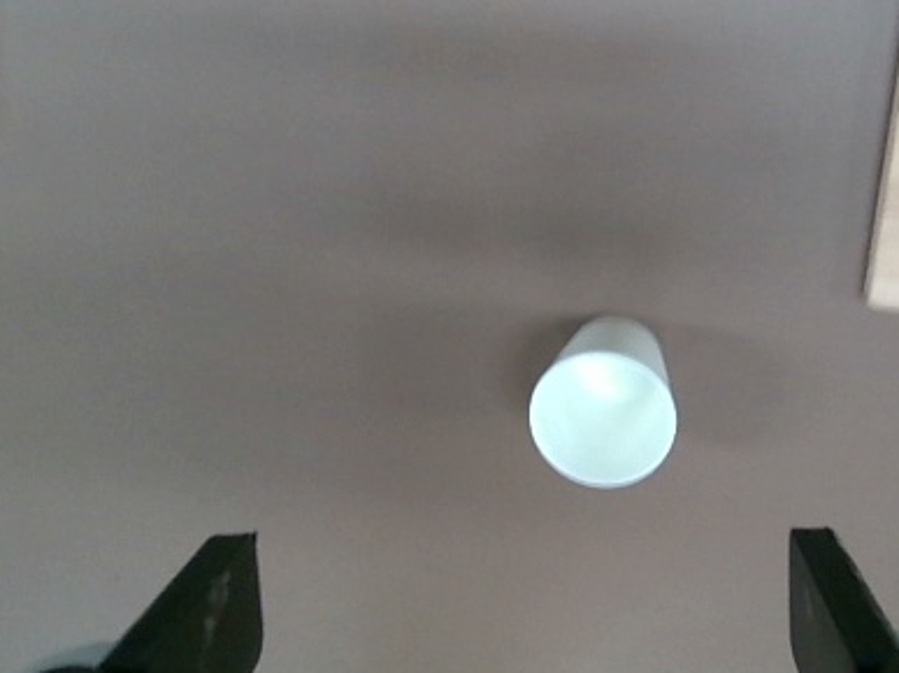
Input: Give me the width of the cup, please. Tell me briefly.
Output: Something like 73 millimetres.
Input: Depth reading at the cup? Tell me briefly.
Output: Looks like 476 millimetres.
